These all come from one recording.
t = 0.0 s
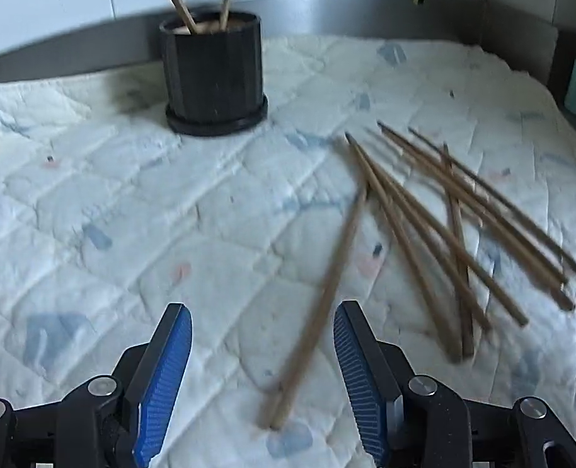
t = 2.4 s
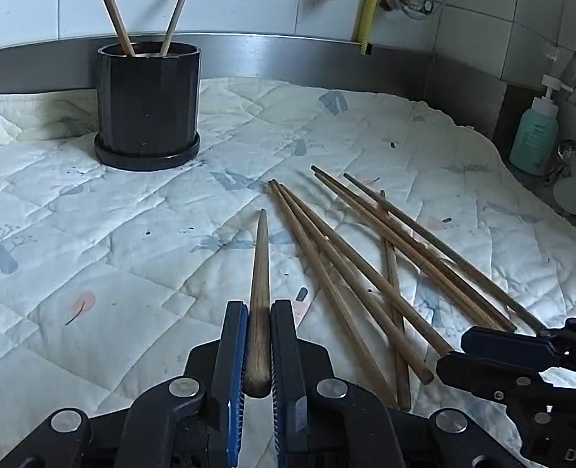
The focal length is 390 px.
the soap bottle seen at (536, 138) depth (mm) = 590
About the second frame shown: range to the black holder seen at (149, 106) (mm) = 369
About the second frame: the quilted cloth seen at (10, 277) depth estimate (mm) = 235
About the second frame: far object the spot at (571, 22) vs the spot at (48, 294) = spot at (571, 22)
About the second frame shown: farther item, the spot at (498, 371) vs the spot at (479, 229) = spot at (479, 229)
